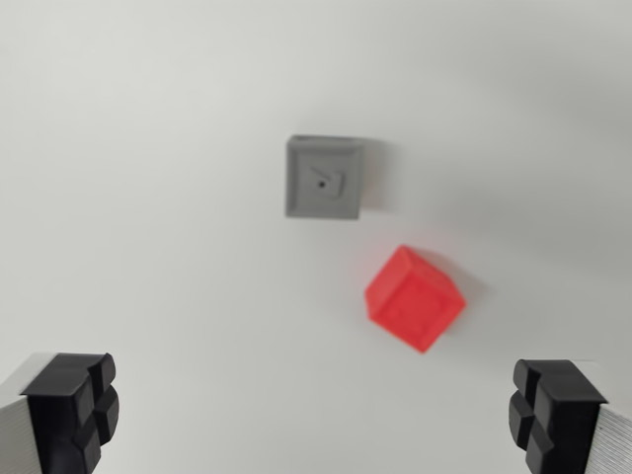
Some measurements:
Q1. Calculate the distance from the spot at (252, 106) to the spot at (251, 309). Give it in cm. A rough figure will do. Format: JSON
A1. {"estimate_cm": 17}

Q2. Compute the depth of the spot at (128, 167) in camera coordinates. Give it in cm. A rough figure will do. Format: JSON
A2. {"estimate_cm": 41}

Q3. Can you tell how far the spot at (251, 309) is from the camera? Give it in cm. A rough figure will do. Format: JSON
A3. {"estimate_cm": 44}

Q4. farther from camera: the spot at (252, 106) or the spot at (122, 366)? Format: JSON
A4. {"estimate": "spot at (122, 366)"}

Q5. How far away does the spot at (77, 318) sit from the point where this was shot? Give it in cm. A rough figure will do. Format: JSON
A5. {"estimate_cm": 45}

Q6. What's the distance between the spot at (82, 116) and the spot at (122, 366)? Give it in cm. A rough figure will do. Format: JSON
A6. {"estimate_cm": 22}

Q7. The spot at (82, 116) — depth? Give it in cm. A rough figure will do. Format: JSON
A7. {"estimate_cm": 40}

